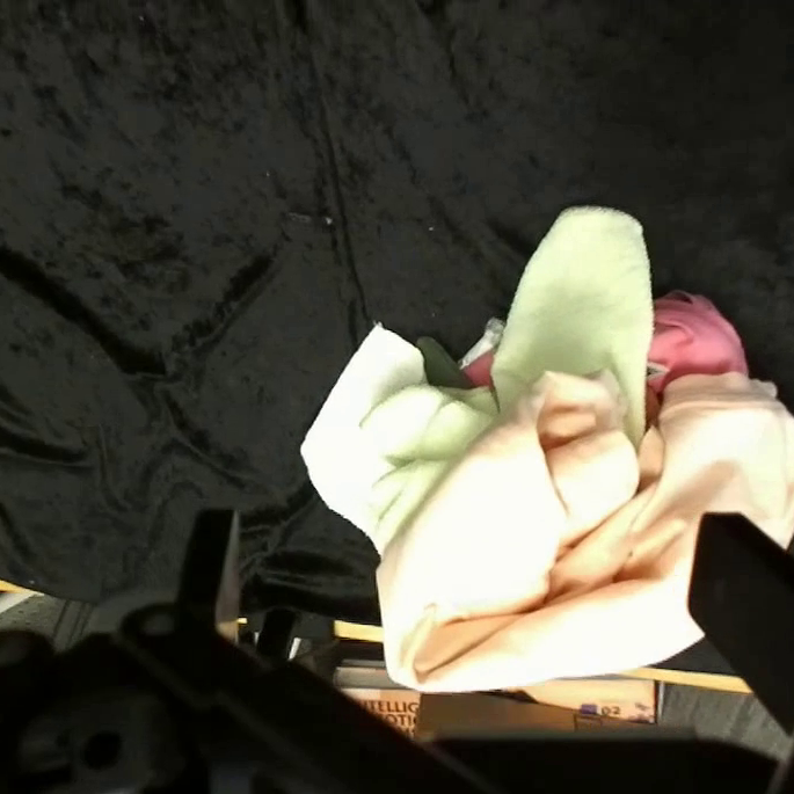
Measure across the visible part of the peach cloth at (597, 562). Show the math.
Physical span ≈ 16.2 cm
Opposite edges: (581, 378), (608, 672)
Apparent span = √((608 − 581)² + (672 − 378)²) = 295 px
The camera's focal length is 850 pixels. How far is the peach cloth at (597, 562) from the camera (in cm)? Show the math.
Depth = focal length × physical span / apparent span = 850 × 16.2 / 295 = 46.7 cm
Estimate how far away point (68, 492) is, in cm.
70.5
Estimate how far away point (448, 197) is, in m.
0.53
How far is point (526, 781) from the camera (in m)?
0.09
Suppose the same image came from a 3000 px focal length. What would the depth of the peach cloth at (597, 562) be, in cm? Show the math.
Depth = focal length × physical span / apparent span = 3000 × 16.2 / 295 = 164.7 cm
